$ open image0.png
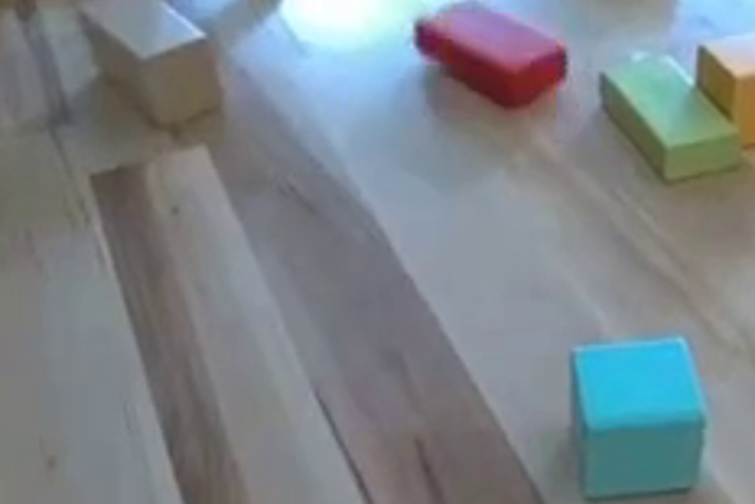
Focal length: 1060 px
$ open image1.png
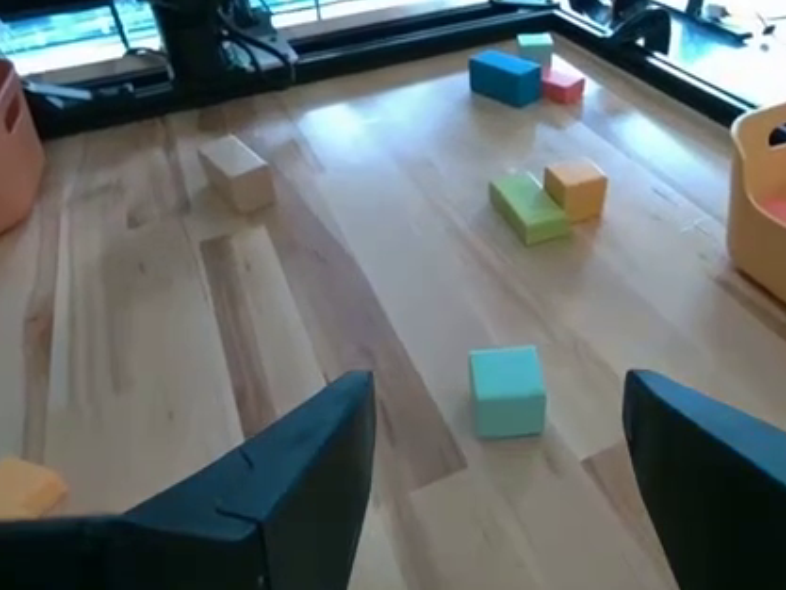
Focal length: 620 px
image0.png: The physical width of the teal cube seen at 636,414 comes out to 31 mm.
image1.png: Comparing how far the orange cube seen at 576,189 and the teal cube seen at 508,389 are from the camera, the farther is the orange cube.
